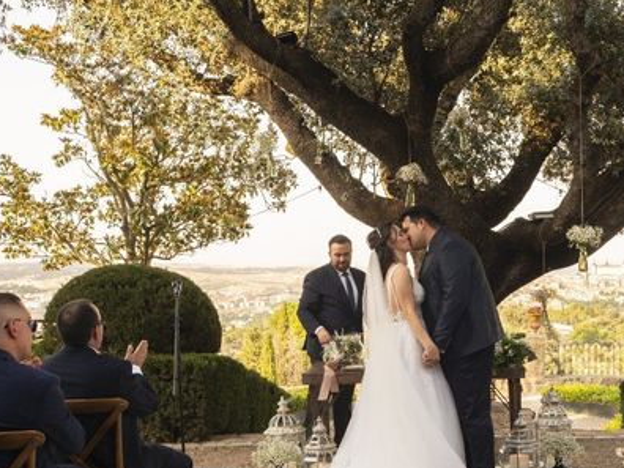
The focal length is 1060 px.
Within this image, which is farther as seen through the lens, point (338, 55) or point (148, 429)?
point (338, 55)

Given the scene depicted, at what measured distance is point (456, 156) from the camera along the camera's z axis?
13.7 metres

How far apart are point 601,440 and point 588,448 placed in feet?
1.33

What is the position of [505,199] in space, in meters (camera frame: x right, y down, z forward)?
(2.49, -0.45, 13.60)

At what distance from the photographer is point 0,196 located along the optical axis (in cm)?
1920

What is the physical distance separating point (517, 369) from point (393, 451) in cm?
226

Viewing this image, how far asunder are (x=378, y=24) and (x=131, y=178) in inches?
293

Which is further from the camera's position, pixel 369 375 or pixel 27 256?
pixel 27 256

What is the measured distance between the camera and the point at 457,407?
712 cm

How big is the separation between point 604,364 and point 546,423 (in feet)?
43.1

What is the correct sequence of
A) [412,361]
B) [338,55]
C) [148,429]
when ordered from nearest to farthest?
[412,361]
[148,429]
[338,55]

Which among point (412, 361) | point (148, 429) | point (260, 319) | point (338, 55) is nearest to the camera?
point (412, 361)

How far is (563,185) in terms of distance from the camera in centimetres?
1471

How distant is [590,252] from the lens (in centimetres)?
1232

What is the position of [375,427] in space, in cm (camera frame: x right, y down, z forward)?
(41, 125, 686)

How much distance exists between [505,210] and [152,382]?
5.63 m

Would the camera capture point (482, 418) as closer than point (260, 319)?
Yes

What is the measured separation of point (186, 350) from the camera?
10.6 m

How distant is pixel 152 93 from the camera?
18.2 meters

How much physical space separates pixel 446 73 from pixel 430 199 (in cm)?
165

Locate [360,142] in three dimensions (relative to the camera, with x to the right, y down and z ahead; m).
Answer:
(0.58, -1.09, 12.78)

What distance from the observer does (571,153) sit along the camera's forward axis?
494 inches

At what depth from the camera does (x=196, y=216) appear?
18.8 metres
